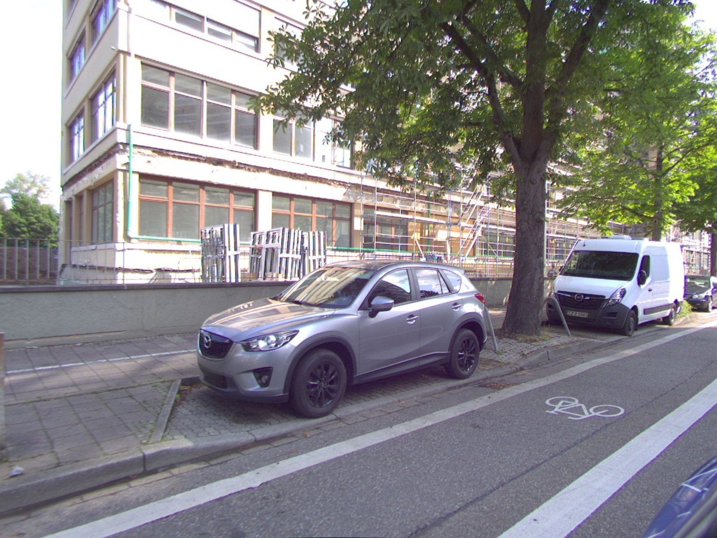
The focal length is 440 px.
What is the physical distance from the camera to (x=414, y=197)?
2457 cm

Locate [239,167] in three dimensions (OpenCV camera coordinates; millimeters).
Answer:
(-5219, -4274, 19241)

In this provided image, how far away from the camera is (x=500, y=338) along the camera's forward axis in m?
8.99

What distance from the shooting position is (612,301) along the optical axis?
11.0 metres

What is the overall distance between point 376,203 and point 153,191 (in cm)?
1146

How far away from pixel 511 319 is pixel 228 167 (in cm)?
1406

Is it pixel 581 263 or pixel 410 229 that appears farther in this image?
pixel 410 229

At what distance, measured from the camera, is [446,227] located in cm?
2954

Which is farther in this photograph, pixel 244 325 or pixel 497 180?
pixel 497 180

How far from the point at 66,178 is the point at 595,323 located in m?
24.3

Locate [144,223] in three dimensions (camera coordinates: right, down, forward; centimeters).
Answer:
(-1094, -222, 2223)

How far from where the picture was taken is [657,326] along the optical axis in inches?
512

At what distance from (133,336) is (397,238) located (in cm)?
1864

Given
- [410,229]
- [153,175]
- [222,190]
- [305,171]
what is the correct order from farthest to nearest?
1. [410,229]
2. [305,171]
3. [222,190]
4. [153,175]

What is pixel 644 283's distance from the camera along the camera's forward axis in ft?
38.3

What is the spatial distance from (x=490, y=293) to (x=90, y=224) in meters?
18.1

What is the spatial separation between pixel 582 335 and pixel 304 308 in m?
8.22

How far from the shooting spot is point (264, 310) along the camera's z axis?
4.97m

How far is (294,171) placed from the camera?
21.0 meters

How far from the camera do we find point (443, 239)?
96.1 feet

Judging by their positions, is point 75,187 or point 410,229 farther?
point 410,229

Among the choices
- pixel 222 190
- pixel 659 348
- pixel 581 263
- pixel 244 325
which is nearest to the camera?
pixel 244 325

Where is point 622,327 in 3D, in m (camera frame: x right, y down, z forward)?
(6.43, 1.37, 11.18)
